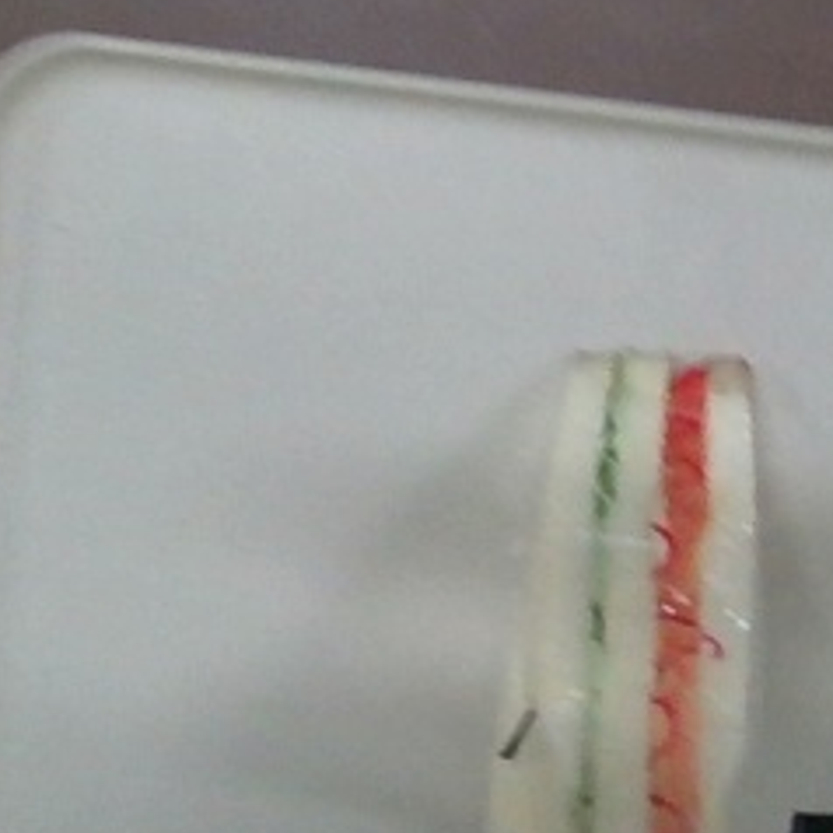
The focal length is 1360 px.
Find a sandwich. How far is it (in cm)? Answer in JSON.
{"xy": [635, 631], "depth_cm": 31.9}
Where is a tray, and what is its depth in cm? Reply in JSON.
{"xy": [176, 414], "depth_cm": 37.5}
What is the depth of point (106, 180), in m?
0.366
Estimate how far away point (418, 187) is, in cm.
36.2
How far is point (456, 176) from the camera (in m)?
0.361
